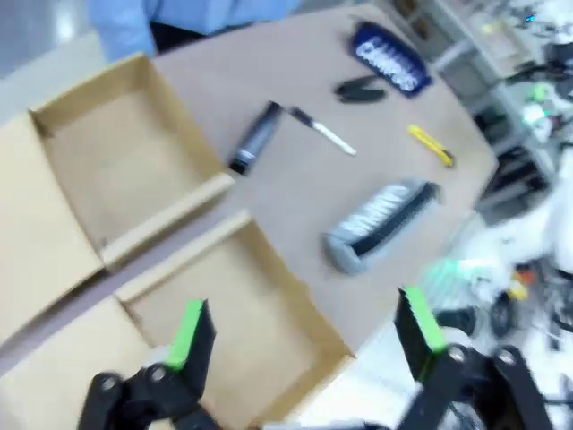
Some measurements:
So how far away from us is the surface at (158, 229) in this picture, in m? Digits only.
0.339
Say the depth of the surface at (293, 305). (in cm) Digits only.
44.6
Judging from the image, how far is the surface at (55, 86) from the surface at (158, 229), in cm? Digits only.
113.9
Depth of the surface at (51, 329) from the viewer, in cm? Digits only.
32.3
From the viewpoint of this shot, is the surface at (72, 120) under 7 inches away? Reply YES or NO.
NO
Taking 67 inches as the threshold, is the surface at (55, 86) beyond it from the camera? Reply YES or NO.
NO
